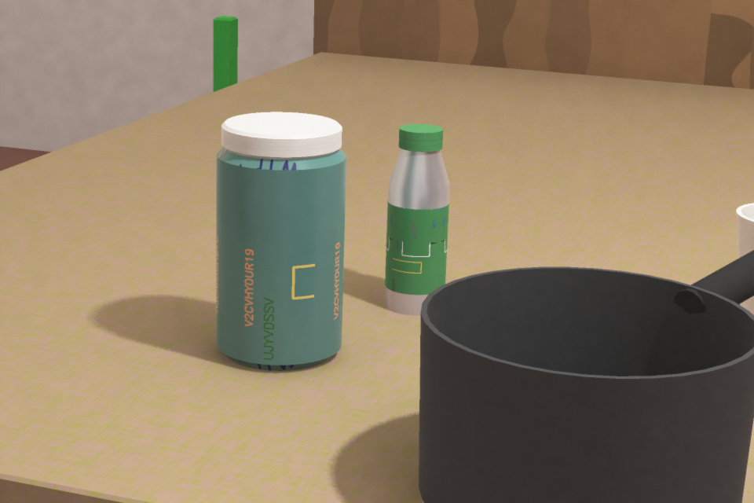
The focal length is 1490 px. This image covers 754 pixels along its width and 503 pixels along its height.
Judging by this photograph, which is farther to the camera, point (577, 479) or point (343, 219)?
point (343, 219)

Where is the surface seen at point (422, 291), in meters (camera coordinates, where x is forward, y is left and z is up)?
(1.029, -0.031, -0.027)

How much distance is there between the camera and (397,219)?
1020 millimetres

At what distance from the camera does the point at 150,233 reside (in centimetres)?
121.0

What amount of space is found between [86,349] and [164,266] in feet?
0.603

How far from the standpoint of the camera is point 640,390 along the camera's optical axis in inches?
26.25

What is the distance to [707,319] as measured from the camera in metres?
0.792

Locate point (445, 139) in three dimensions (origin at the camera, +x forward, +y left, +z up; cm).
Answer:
(159.5, -7.3, 12.0)

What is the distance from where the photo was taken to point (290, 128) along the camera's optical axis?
900 millimetres

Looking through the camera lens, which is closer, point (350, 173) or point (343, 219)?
point (343, 219)

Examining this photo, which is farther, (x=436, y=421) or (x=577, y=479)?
(x=436, y=421)

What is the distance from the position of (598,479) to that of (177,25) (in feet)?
13.677

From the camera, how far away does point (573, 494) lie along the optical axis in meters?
0.683

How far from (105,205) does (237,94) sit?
0.542m

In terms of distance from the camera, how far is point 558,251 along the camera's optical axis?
3.922 ft

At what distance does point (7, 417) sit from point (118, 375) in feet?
0.284

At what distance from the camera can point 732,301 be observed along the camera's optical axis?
776mm
